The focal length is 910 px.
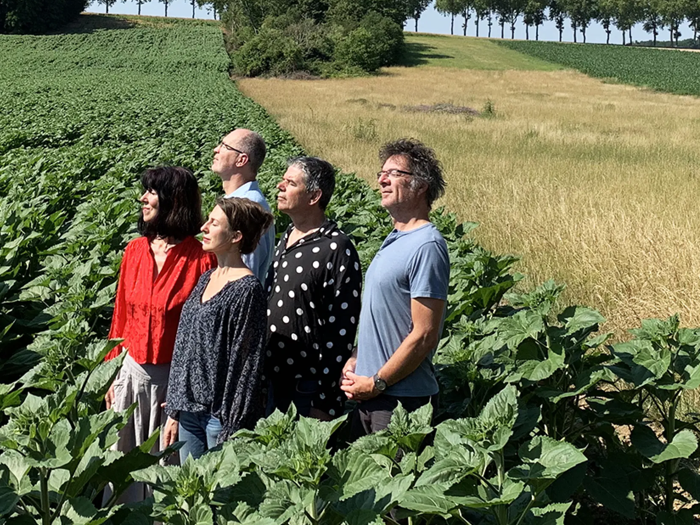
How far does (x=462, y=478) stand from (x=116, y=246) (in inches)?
178

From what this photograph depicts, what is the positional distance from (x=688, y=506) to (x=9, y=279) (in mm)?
4219

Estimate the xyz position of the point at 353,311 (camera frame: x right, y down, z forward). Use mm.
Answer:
(11, 205, 3929)

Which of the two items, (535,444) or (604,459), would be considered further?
(604,459)

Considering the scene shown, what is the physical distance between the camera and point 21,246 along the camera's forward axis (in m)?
6.25

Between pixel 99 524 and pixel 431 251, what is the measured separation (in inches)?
67.2

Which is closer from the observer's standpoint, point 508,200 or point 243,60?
point 508,200

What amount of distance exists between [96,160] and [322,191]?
8493 mm

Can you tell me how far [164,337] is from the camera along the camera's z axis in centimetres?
407

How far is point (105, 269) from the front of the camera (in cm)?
551

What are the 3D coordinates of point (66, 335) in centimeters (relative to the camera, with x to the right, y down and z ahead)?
(-120, 30, 385)

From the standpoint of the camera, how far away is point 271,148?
1377 cm

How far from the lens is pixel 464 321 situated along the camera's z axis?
4775 mm

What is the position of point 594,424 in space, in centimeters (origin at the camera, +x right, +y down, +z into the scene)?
(112, 74, 428)

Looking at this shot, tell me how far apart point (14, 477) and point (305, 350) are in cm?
166

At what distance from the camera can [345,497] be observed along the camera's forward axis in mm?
2497

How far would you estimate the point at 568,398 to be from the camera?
4285 mm

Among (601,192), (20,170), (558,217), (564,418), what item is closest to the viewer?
(564,418)

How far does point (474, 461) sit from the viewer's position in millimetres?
2838

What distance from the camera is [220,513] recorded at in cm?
258

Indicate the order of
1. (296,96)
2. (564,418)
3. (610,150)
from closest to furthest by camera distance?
(564,418) → (610,150) → (296,96)

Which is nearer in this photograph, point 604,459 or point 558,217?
point 604,459

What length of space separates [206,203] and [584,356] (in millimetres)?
5846
